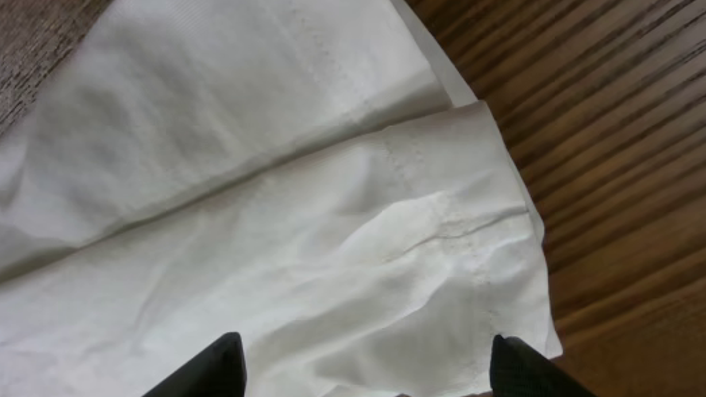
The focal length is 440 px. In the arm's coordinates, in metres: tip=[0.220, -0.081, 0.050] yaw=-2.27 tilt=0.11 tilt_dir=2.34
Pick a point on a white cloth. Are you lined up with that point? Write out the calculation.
White cloth: at (347, 250)
Going straight down, the gripper lands at: (381, 214)
Error right in the image ≈ -0.011 m
Error up in the image ≈ -0.015 m
Image right, in the arm's axes = (cos(yaw), sin(yaw)) = (cos(-2.27), sin(-2.27)) = (-0.644, -0.765)
Image up, in the arm's axes = (-sin(yaw), cos(yaw)) = (0.765, -0.644)
Move = error right × image right + error up × image up = -0.011 × (-0.644, -0.765) + (-0.015) × (0.765, -0.644) = (-0.004, 0.018) m
New position = tip + move = (0.220, -0.081) + (-0.004, 0.018) = (0.216, -0.063) m
Length of the move = √((-0.004)² + 0.018²) = 0.018 m
Lined up (within 0.02 m)? 0.018 < 0.02, so yes
